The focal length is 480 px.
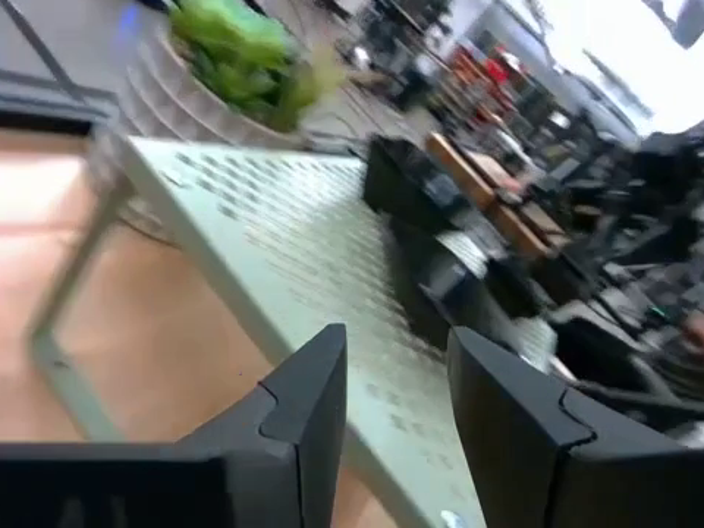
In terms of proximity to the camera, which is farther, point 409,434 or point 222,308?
point 222,308

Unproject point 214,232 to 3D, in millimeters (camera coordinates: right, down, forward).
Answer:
(-55, -13, 193)

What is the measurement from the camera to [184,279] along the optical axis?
0.367 metres

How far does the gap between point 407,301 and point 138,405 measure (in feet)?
0.543

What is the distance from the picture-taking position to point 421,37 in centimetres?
556.2

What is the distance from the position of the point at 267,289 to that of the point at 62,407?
0.142 meters

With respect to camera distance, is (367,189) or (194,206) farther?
(367,189)

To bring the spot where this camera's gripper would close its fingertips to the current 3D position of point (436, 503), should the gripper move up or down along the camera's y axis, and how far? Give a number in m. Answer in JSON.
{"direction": "down", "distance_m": 0.066}

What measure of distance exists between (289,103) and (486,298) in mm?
198

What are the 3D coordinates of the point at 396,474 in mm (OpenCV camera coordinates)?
(16, 74, 166)

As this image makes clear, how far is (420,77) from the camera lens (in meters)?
5.595

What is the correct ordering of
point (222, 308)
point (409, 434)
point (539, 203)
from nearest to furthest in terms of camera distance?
point (409, 434)
point (222, 308)
point (539, 203)

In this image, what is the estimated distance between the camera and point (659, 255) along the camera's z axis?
463mm

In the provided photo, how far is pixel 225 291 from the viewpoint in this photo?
0.185 m

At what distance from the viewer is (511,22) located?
4.703 metres

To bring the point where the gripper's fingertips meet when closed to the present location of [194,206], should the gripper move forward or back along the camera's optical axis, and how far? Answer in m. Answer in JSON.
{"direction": "forward", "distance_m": 0.087}

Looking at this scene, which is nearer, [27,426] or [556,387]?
[556,387]

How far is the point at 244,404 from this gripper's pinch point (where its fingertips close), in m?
0.050

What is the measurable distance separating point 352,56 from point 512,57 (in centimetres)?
222.4

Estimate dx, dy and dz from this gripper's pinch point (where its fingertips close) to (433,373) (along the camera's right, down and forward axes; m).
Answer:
(0.027, 0.034, 0.122)

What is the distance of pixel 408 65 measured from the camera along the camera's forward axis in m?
5.707

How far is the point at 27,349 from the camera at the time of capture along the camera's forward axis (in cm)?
25.2

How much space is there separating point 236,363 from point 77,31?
8.395ft

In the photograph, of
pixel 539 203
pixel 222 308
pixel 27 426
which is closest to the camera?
pixel 27 426

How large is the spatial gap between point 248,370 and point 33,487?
322 mm

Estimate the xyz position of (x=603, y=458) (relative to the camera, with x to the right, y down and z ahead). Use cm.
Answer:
(2.9, 2.2, 5.3)

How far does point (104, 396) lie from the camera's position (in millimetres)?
263
